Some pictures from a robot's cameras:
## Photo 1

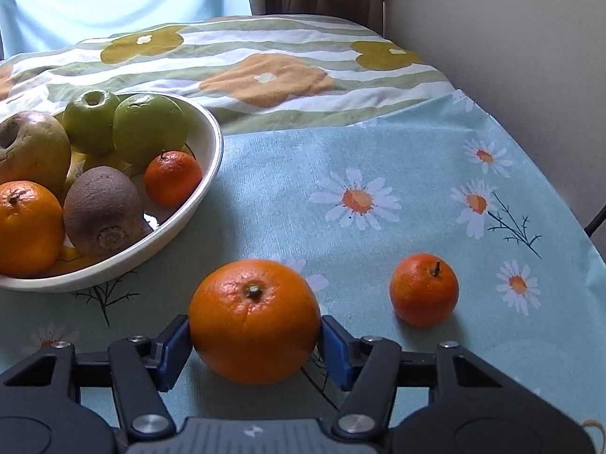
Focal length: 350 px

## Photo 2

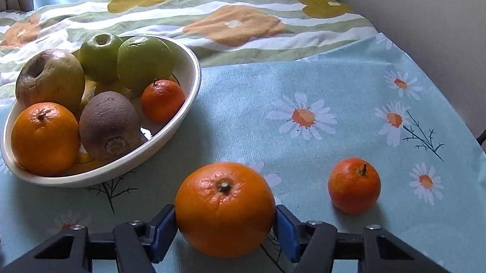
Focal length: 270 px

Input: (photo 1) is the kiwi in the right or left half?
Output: left
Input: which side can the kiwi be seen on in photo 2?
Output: left
